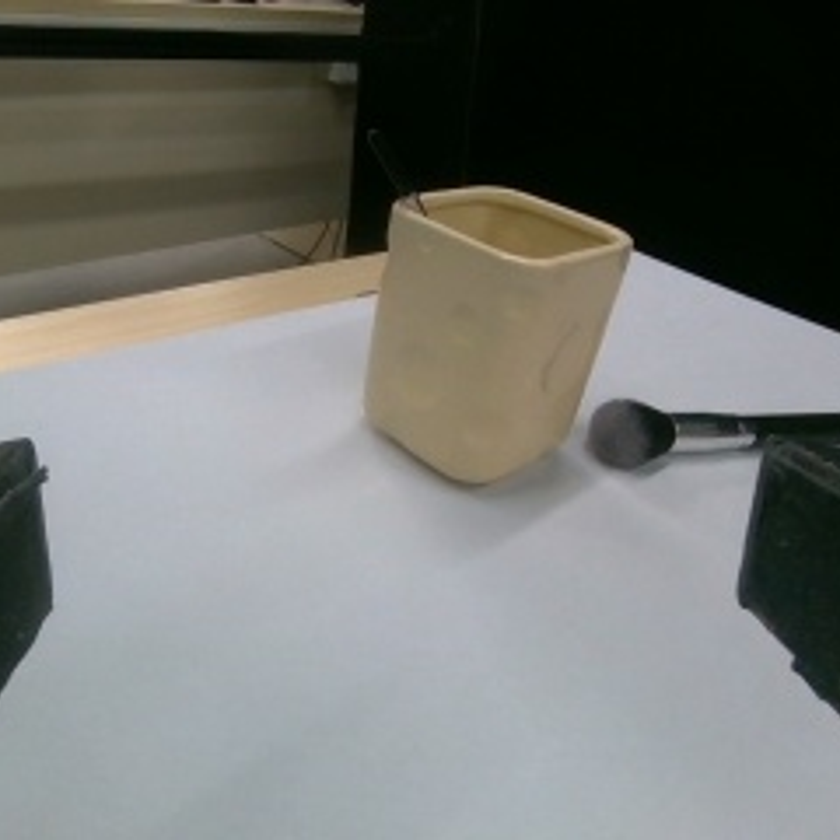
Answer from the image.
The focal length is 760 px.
[request] Exceeds 60 mm in width: the cream square cup?
A. Yes
B. No
[reply] A
[request] What depth would a depth sensor at the camera report for the cream square cup?
A. 482 mm
B. 174 mm
C. 290 mm
D. 802 mm
[reply] C
[request] From this vantage point, how far off is the black makeup brush?
A. 261 mm
B. 373 mm
[reply] B
